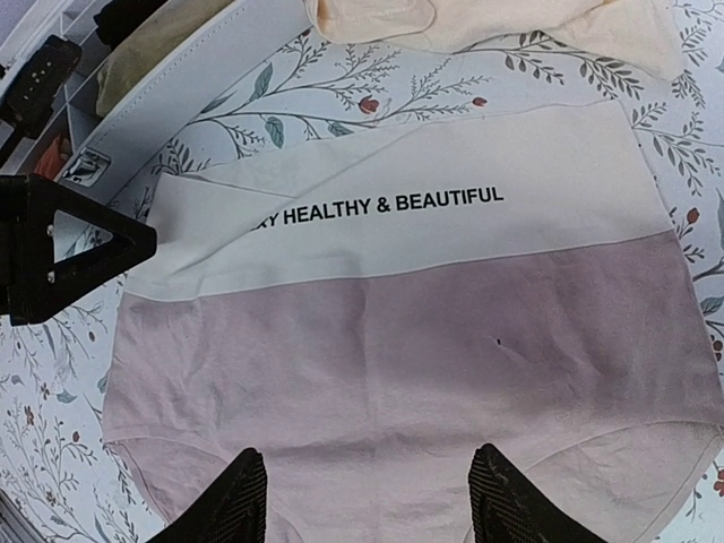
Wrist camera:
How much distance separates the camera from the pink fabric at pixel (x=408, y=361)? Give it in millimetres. 171
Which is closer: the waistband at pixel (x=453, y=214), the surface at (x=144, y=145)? waistband at pixel (x=453, y=214)
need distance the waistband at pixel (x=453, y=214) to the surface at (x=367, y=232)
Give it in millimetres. 42
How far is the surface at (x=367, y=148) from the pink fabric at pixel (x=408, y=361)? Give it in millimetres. 107
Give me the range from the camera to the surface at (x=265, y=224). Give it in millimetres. 198
